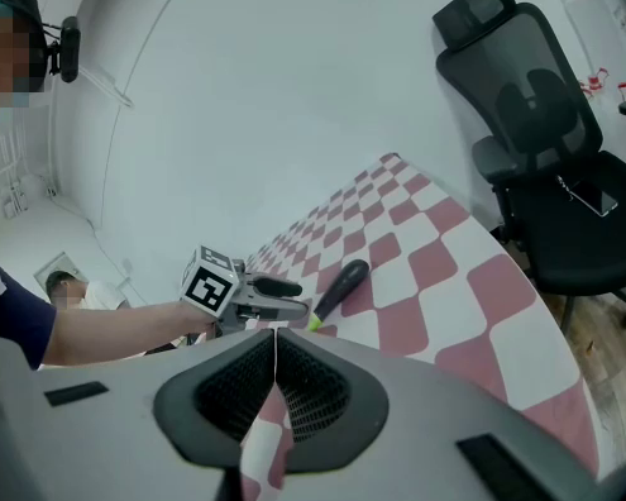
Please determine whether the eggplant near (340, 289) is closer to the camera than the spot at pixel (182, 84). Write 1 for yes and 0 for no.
1

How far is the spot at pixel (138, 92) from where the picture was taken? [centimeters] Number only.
61.1

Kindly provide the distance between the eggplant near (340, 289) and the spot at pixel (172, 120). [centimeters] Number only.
117.8

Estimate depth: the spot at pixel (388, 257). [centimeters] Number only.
36.3

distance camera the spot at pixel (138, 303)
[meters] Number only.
1.660

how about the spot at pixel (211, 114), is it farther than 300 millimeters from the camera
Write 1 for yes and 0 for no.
1

